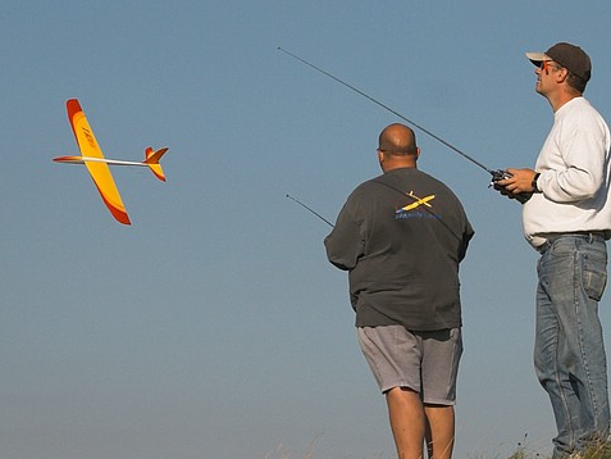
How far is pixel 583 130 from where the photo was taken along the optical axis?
15.3 meters

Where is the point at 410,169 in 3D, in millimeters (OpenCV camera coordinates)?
(723, -410, 16803)

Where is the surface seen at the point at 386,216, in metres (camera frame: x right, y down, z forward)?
(0.54, -0.09, 16.27)

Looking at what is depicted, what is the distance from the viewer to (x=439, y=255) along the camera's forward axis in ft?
53.7

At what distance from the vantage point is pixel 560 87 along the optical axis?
1599 centimetres

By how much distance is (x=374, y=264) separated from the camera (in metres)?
16.2

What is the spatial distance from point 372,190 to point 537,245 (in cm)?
126

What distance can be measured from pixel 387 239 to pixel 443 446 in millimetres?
1489

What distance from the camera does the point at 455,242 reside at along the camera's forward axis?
657 inches

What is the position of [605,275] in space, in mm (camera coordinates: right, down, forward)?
(1896, 288, 15439)

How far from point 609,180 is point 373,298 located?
1.74m

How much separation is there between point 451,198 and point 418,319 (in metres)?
1.14

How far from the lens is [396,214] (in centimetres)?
1632

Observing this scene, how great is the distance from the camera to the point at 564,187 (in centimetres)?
1507

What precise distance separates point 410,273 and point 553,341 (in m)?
1.11

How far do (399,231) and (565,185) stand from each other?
1.59 m

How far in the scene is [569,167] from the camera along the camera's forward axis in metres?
15.2

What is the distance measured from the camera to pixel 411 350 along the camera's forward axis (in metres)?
16.1
